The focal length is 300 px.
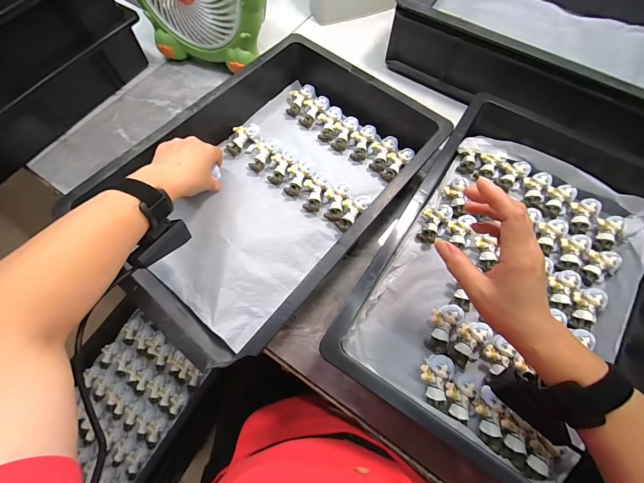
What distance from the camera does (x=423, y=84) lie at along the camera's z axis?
1.817ft

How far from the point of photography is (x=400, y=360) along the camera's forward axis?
371 millimetres

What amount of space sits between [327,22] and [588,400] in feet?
2.34

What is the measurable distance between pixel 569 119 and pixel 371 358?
0.45 m

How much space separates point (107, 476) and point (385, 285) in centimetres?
75.2

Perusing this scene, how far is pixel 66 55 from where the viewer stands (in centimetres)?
42.8

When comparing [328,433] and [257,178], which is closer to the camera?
[328,433]

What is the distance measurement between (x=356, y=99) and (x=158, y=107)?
0.35 meters

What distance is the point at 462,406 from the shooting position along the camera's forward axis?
333 millimetres

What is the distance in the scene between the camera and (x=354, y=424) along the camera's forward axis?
1.210ft

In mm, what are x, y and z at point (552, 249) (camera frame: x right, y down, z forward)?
(321, 11, 411)

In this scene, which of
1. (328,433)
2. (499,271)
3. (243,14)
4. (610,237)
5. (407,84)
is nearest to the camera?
(499,271)

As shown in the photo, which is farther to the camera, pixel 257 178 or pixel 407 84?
pixel 407 84

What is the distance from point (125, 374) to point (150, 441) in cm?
16.6

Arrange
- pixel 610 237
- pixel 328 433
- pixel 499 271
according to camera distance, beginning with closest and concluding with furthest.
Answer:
pixel 499 271, pixel 328 433, pixel 610 237

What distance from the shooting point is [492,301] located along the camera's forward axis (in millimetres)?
259

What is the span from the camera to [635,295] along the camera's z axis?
1.138 feet

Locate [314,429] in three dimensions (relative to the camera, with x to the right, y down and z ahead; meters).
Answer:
(-0.010, 0.235, 0.369)

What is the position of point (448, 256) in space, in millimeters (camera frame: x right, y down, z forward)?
(121, 14, 282)

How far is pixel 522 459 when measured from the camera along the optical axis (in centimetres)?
31.6

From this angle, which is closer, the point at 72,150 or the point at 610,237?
the point at 610,237

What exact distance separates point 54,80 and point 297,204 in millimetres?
399

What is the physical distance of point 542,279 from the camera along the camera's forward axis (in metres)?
0.25
